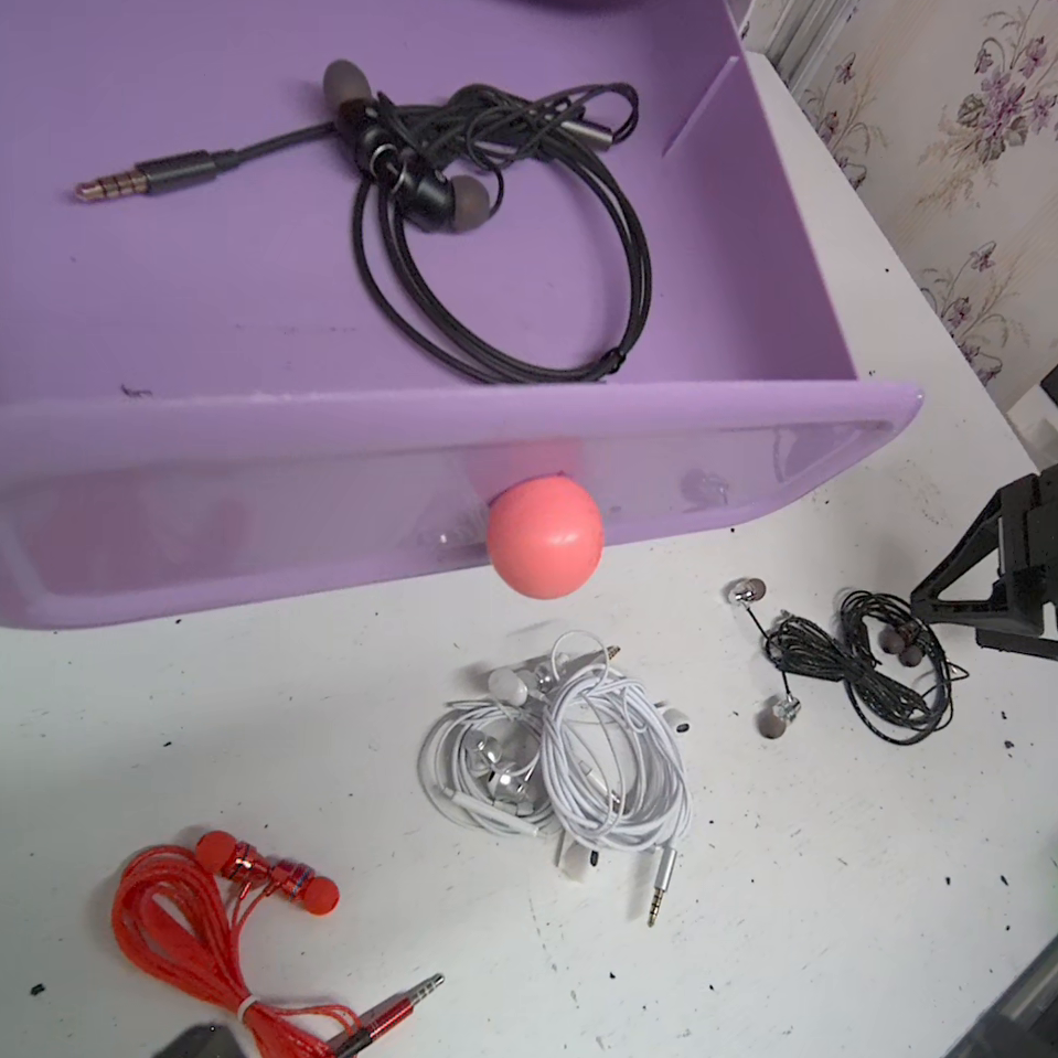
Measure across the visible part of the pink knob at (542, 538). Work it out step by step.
Real span: about 2.3 cm
Edges: (488, 552), (602, 524)
Span in the image = sqrt((602 - 488)^2 + (552 - 524)^2) = 117 px
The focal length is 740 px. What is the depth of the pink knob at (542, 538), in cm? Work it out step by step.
Distance = focal length * real span / span in the image = 740 * 2.3 / 117 = 14.5 cm
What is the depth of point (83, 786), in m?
0.244
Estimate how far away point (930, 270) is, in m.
0.724
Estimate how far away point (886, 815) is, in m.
0.388
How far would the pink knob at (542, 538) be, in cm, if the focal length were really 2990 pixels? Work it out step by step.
Distance = focal length * real span / span in the image = 2990 * 2.3 / 117 = 58.8 cm
